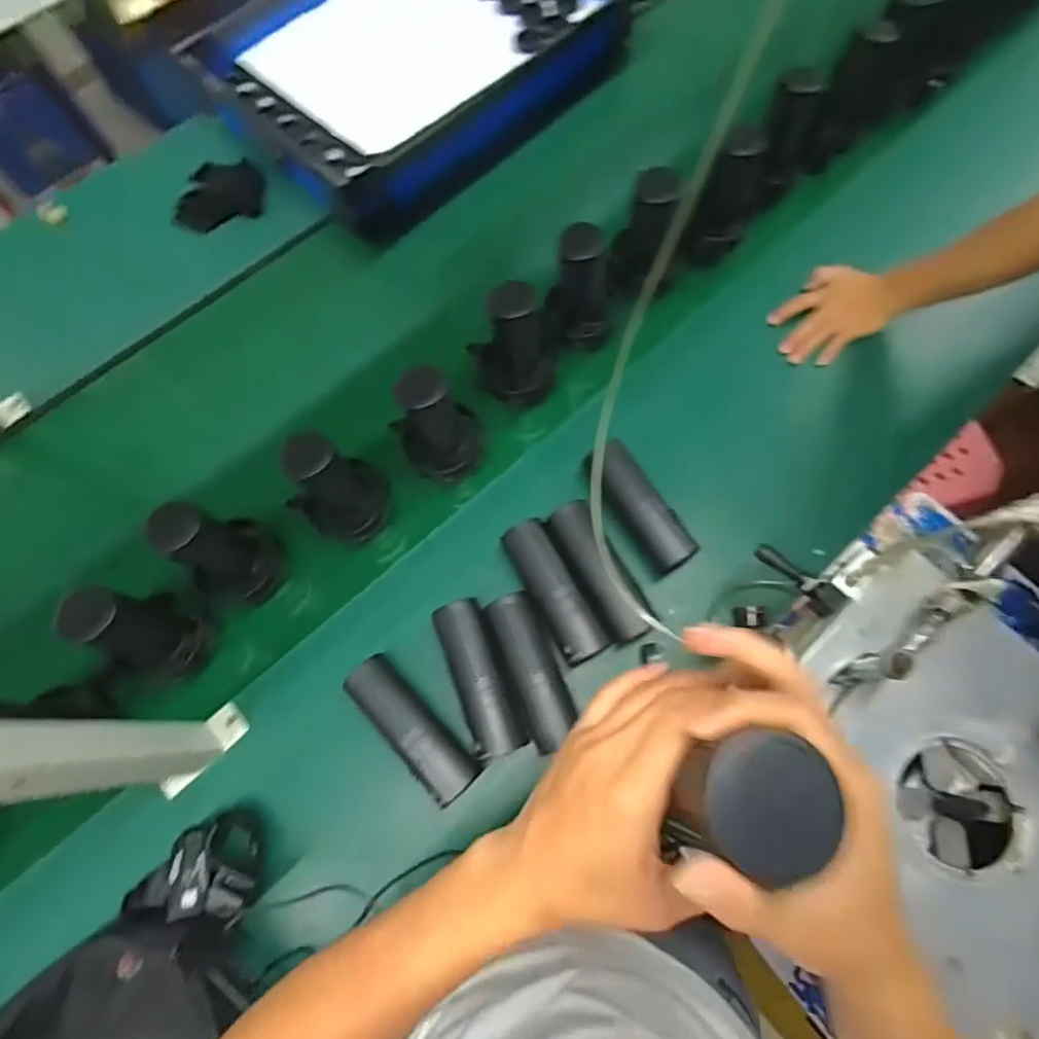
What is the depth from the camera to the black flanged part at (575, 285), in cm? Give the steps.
Edges: (578, 221), (586, 349)
True span across the view ≈ 15.8 cm
Apparent span = sqrt((586 - 578)^2 + (349 - 221)^2) = 128 px
Focal length ≈ 580 px
Depth = focal length * true span / apparent span = 580 * 15.8 / 128 = 71.6 cm
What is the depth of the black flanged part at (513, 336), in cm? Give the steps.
Edges: (499, 284), (525, 408)
True span across the view ≈ 15.0 cm
Apparent span = sqrt((525 - 499)^2 + (408 - 284)^2) = 127 px
Depth = focal length * true span / apparent span = 580 * 15.0 / 127 = 68.5 cm
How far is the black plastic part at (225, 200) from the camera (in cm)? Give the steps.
Edges: (173, 209), (264, 209)
True span across the view ≈ 13.9 cm
Apparent span = 264 - 173 = 91 px
Depth = focal length * true span / apparent span = 580 * 13.9 / 91 = 88.6 cm
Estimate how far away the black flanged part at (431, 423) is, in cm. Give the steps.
Edges: (398, 380), (471, 473)
True span across the view ≈ 13.4 cm
Apparent span = sqrt((471 - 398)^2 + (473 - 380)^2) = 118 px
Depth = focal length * true span / apparent span = 580 * 13.4 / 118 = 65.9 cm
